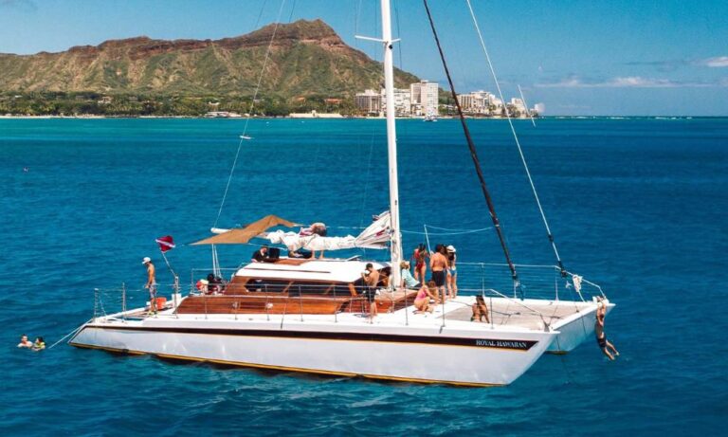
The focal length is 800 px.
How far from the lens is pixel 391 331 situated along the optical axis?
19297 millimetres

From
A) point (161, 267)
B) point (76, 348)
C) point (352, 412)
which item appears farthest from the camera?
point (161, 267)

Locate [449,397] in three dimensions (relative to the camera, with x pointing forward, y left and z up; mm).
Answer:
(19422, -2079, -4342)

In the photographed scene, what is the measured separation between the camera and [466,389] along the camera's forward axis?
1972cm

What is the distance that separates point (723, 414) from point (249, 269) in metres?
12.5

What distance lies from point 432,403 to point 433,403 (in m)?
0.02

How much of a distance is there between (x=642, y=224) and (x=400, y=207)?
54.9ft

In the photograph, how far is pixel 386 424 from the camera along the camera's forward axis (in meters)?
18.3

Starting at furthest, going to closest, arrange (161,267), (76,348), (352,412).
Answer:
(161,267), (76,348), (352,412)

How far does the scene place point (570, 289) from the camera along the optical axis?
95.5 ft

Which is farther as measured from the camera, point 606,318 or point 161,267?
point 161,267

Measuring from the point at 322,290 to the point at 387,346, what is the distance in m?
2.66

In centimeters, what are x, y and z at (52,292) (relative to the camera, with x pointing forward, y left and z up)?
(3014, 1171, -278)

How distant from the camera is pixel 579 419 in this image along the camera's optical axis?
743 inches

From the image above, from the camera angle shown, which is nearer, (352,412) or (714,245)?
(352,412)

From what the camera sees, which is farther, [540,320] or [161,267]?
[161,267]

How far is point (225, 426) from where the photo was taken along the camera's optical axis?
60.3ft

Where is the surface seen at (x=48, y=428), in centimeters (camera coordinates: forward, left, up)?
(1848, 727, -485)

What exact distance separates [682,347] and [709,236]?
2258 cm

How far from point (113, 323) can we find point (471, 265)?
1746cm

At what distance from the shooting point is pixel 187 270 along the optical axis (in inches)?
1356

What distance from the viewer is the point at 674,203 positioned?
60.2 meters

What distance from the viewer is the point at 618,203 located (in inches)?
2379
